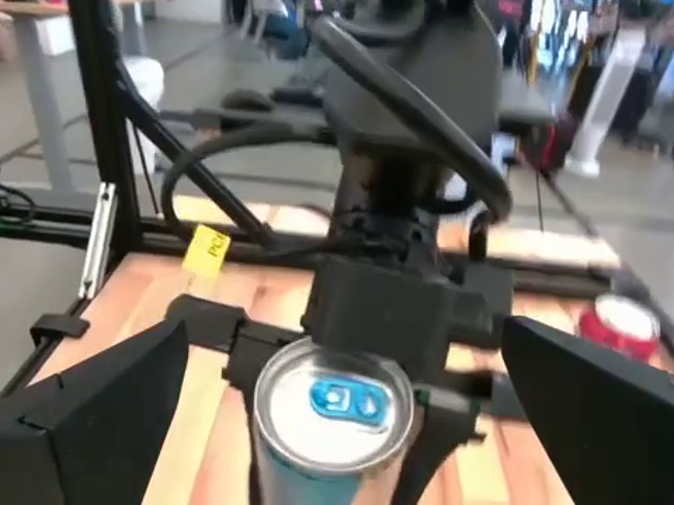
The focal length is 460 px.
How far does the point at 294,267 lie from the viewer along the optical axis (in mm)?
654

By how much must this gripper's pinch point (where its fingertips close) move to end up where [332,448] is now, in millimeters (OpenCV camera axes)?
(-5, 39, 25)

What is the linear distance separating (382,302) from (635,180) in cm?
403.2

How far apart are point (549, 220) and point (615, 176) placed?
1172mm

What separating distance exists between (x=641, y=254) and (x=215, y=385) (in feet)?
9.001

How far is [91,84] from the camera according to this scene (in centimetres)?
50.9

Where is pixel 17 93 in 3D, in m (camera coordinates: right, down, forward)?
(-2.571, -1.284, 3.467)

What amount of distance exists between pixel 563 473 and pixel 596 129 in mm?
3998

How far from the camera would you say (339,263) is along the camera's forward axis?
0.159 m

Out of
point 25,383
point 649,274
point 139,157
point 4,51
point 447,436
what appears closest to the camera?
point 447,436

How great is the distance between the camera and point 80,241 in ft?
2.065

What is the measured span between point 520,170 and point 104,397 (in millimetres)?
3697

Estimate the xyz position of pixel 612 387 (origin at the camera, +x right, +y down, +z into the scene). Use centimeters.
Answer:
(4.5, 2.2, 7.7)

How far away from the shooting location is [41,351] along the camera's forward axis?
1.537ft

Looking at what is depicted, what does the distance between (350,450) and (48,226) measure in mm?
677

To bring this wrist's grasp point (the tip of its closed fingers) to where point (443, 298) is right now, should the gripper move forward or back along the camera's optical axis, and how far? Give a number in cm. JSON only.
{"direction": "forward", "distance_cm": 4.9}

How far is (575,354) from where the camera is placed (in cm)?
8.6

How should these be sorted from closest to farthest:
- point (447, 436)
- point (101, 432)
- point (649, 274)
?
1. point (101, 432)
2. point (447, 436)
3. point (649, 274)

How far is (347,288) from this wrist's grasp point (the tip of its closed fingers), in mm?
48

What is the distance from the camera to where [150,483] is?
369 millimetres

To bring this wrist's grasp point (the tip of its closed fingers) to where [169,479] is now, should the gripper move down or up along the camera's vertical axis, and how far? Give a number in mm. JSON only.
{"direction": "down", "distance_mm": 174}

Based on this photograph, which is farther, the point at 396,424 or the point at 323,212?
the point at 323,212

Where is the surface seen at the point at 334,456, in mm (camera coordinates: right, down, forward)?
(-1, 60, 133)

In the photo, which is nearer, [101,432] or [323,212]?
[101,432]

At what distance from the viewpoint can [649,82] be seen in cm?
384.5

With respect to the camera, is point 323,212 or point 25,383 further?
point 323,212

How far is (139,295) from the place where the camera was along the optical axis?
563mm
